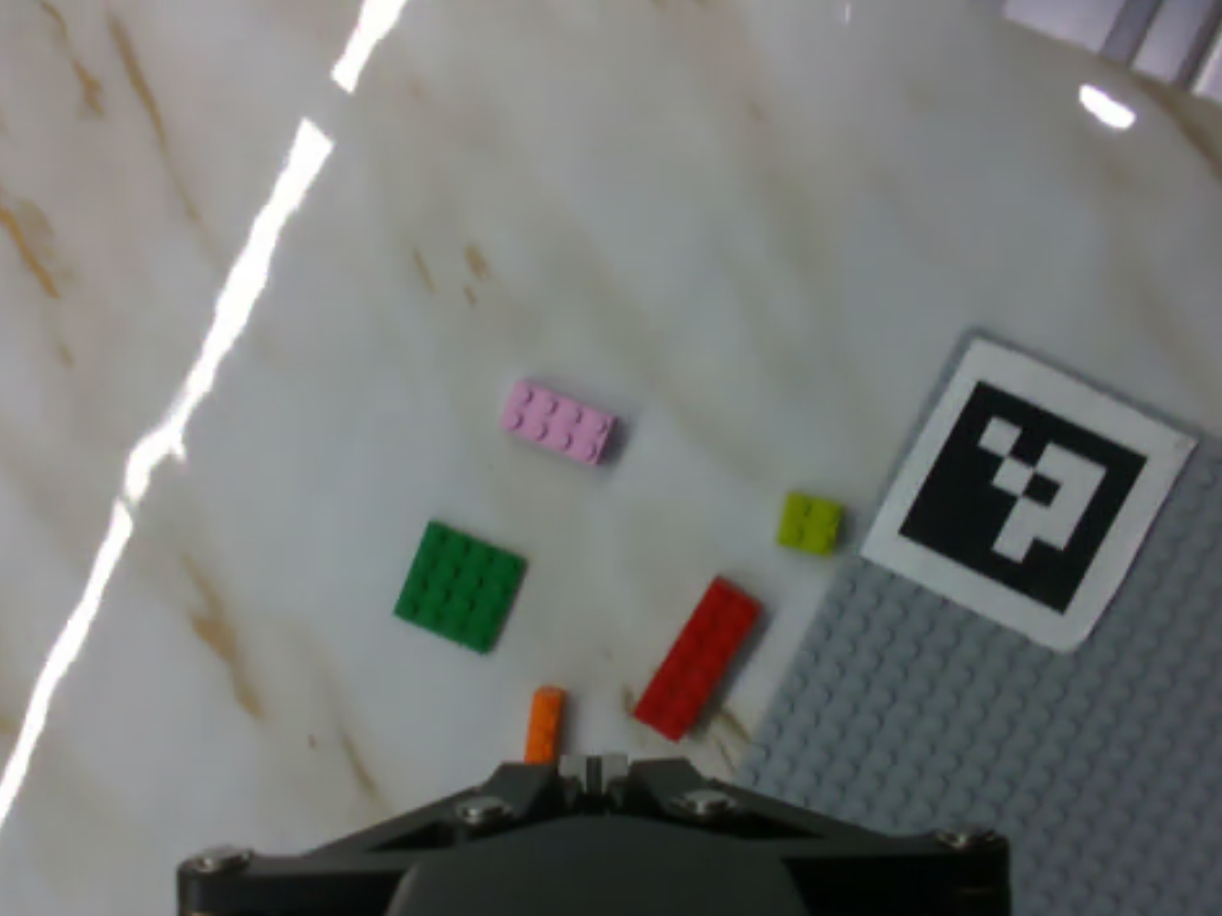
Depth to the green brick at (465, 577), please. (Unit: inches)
The camera is 14.0 in from the green brick at (465, 577).
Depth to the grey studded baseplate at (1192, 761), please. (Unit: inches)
The camera is 12.8 in from the grey studded baseplate at (1192, 761).
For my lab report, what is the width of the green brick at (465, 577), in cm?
Probably around 3.4 cm.
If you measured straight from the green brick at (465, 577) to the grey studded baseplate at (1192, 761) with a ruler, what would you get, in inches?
8.4 in or so.
